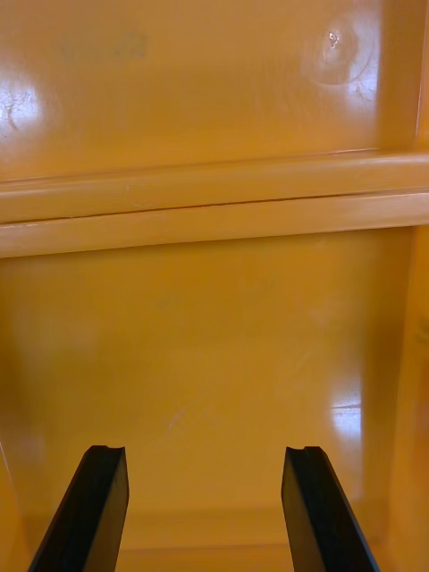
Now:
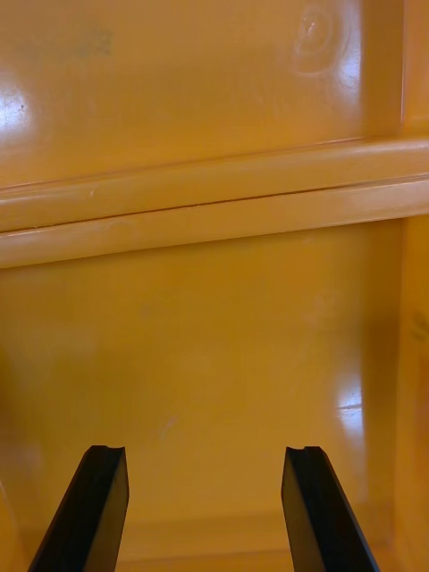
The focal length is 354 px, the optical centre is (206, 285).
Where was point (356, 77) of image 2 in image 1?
[375, 91]
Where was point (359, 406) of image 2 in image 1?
[359, 407]
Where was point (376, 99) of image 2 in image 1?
[393, 113]
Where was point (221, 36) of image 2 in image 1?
[249, 45]
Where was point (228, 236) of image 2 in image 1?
[251, 235]
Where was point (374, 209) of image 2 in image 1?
[389, 217]
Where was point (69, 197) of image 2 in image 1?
[103, 190]
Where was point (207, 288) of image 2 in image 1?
[221, 285]
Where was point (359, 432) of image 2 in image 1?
[358, 432]
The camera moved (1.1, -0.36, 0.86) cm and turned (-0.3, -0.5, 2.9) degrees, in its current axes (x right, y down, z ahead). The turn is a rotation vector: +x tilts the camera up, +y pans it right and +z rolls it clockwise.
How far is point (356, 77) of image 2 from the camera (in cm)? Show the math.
Same point in image 1: (375, 91)
Lens distortion: small
Without the rotation = (375, 91) rotated by (0.3, 0.5, -2.9) degrees = (369, 79)
Shift in x = 369 − 356 = 13 px
Pixels from centre = 369 − 206 = 163 px
Depth = (focal length × move right − pixels from centre × move ahead) / shift = (354 × 1.1 − 163 × 0.86) / 13 = (389.4 − 140.18) / 13 = 249.22 / 13 = 19.2 cm
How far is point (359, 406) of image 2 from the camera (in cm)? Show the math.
Same point in image 1: (359, 407)
Lens distortion: small
Without the rotation = (359, 407) rotated by (0.3, 0.5, -2.9) degrees = (368, 397)
Shift in x = 368 − 359 = 9 px, too small to triangulate
Depth ≈ 24.8 cm
